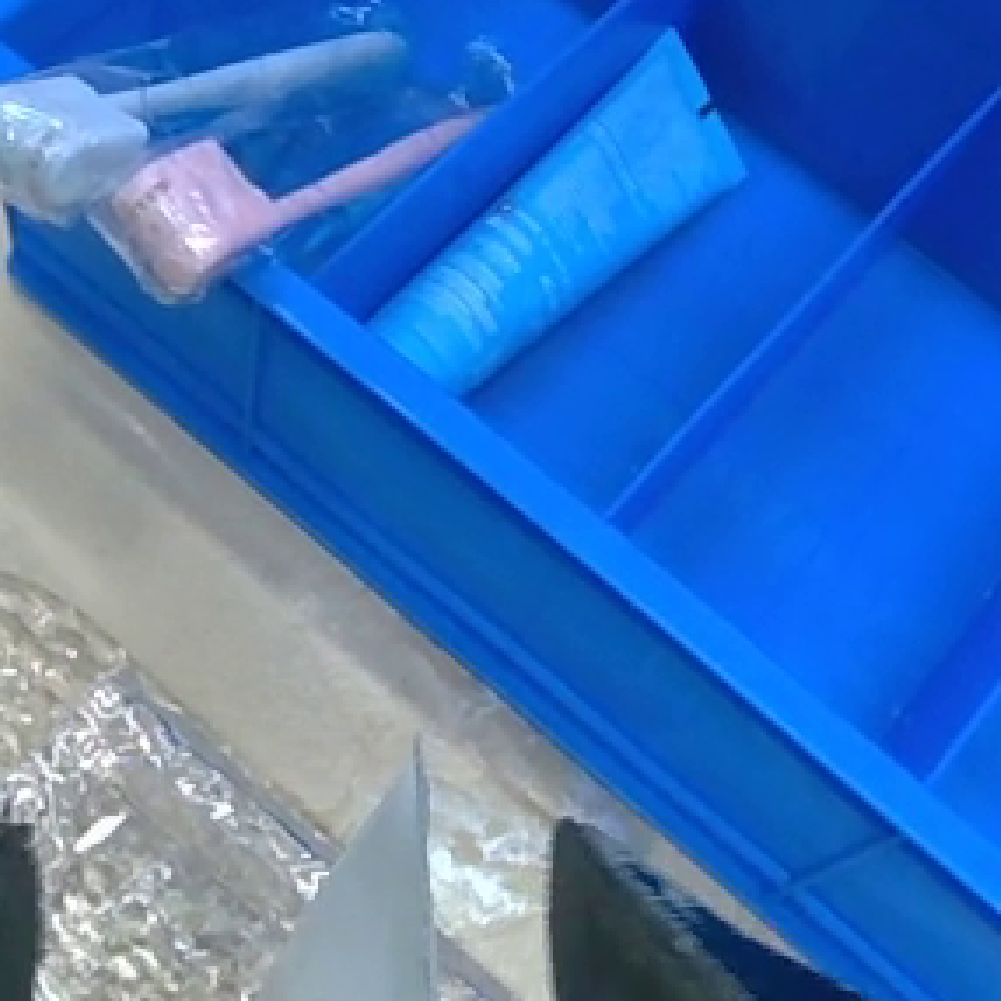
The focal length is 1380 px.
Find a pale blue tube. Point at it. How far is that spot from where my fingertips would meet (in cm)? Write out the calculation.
Where the fingertips would meet: at (287, 855), depth ≈ 14.9 cm
Pale blue tube: at (649, 159), depth ≈ 36.4 cm
Ahead = object depth − fingertip depth = 36.4 − 14.9 = 21.5 cm
Right of the fingertips ≈ 9.4 cm
Down from the fingertips ≈ -15.9 cm
Total distance = √(ahead² + right² + down²) = √(21.5² + 9.4² + (-15.9)²) = 28.3 cm
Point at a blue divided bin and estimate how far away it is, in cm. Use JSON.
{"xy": [929, 537], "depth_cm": 35.3}
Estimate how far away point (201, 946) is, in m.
0.305
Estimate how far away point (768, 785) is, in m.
0.275
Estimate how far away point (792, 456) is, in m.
0.358
